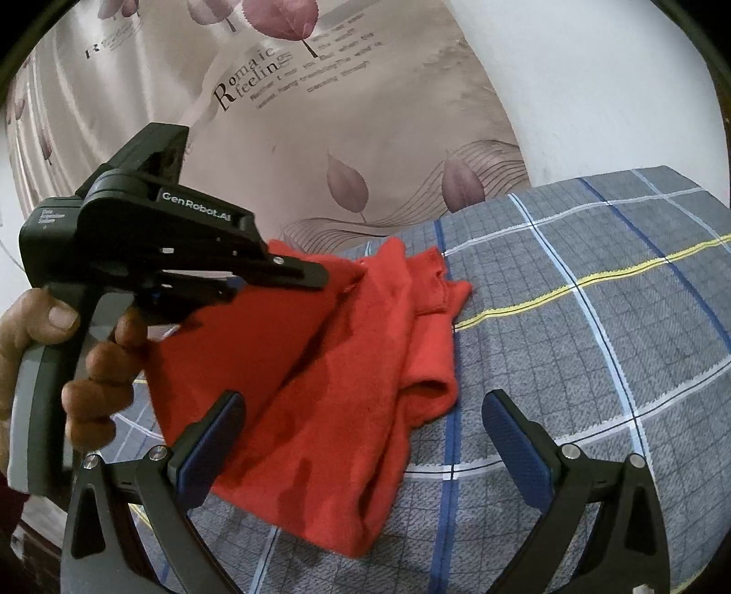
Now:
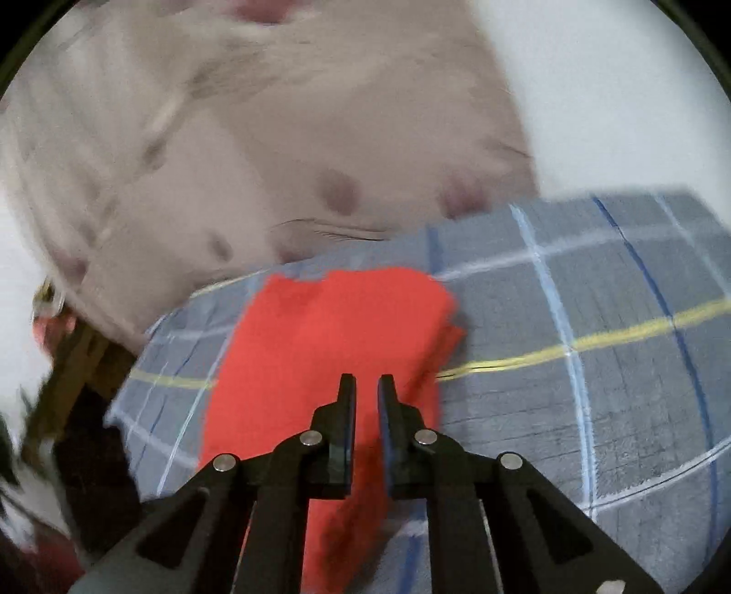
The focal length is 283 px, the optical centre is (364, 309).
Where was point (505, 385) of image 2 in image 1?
[521, 324]
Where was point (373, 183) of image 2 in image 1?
[381, 180]
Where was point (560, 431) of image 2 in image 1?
[584, 352]
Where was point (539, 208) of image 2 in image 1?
[532, 193]
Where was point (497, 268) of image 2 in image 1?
[499, 239]
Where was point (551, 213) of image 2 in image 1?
[542, 194]
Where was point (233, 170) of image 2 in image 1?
[251, 172]
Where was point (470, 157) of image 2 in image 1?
[466, 152]
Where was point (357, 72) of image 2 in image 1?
[365, 81]
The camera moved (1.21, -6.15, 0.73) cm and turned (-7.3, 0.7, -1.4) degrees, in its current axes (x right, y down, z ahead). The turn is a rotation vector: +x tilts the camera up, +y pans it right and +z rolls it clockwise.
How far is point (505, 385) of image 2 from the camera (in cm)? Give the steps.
Match in image 1: (521, 324)
Lens distortion: too large to triangulate
Depth by eye: about 17.0 cm
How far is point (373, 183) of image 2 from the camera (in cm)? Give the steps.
Match in image 1: (381, 180)
Lens distortion: too large to triangulate
Depth by eye: about 30.7 cm
